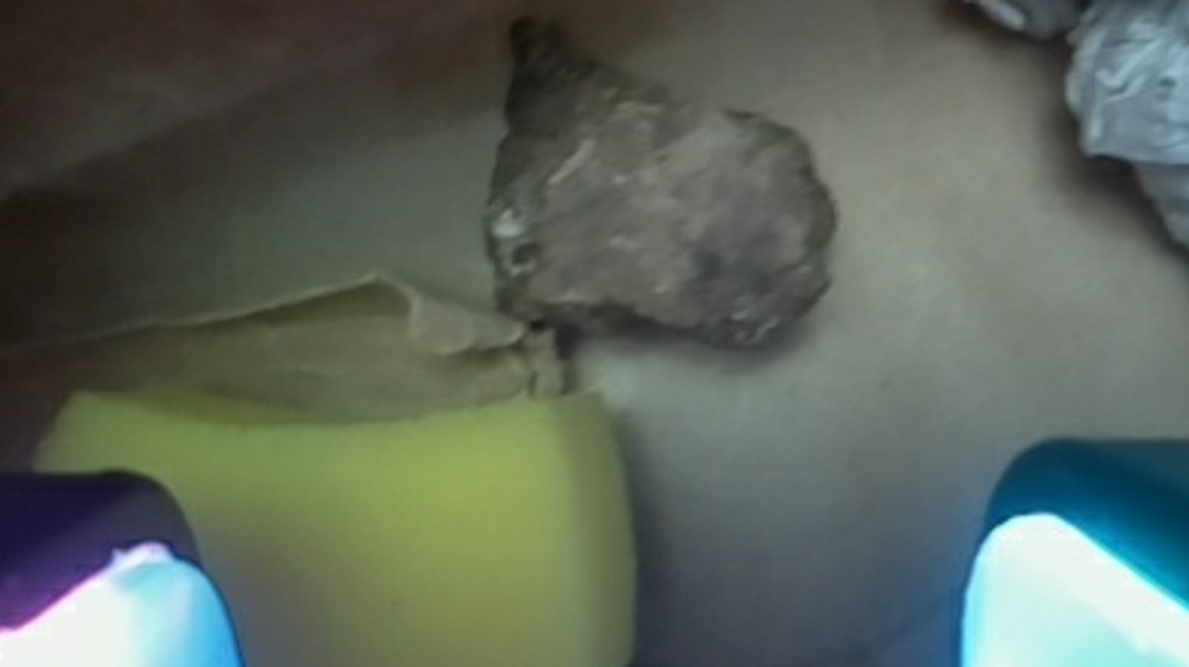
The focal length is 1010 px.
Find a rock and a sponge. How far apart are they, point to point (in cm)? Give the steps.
Rock: at (647, 207), depth ≈ 9.1 cm
Sponge: at (423, 577), depth ≈ 8.0 cm
Difference in the image plane ≈ 3.5 cm
Depth difference = 9.1 - 8.0 = 1.1 cm
Straight-line distance = √(difference in the image plane² + depth difference²) = √(3.5² + 1.1²) = 3.7 cm
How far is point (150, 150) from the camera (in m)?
0.116
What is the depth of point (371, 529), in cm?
8.1
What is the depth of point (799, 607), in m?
0.107
